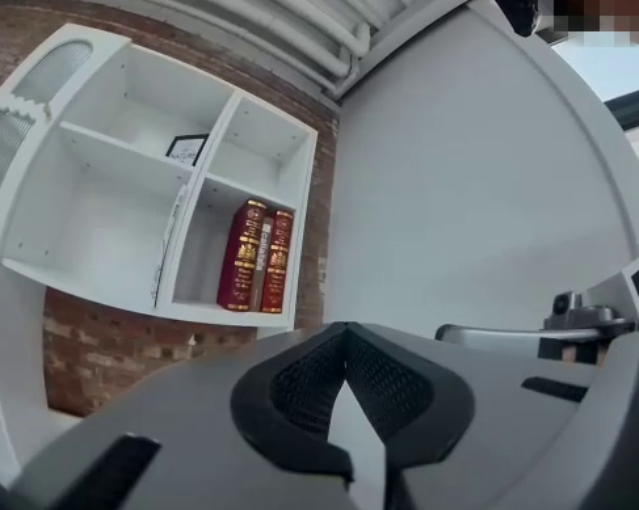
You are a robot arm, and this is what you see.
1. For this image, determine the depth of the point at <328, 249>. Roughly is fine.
983 millimetres
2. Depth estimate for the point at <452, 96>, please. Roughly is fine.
506 millimetres
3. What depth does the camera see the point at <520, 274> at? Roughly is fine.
341 millimetres
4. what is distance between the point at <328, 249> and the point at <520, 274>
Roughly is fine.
778 millimetres
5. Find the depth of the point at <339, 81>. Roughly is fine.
900 millimetres
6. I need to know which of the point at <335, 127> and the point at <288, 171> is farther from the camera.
the point at <335, 127>
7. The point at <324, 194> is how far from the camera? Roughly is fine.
1015 millimetres
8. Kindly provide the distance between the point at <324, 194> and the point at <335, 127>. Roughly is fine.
526 millimetres
